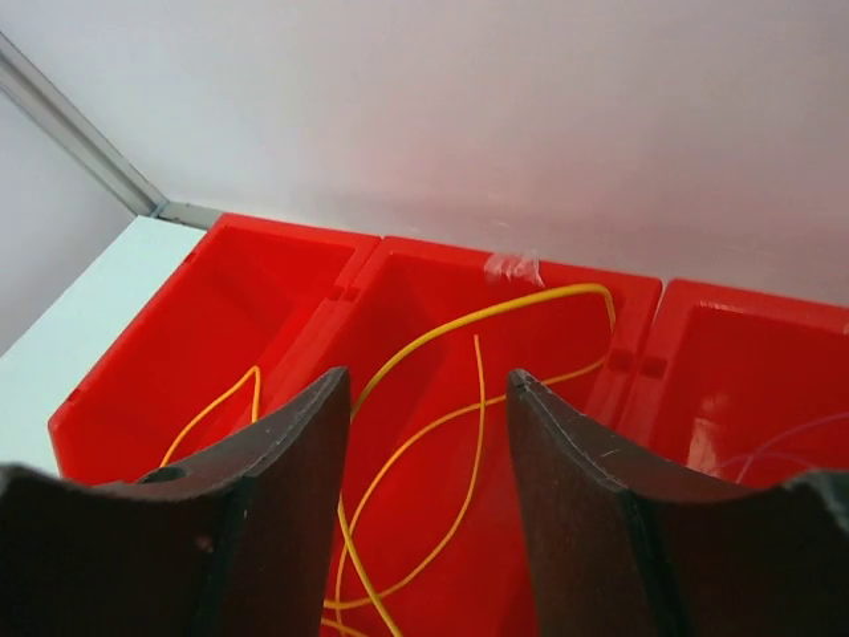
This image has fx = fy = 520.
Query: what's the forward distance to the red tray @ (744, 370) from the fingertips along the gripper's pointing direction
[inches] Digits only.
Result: 0.5
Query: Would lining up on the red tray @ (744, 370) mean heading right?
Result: yes
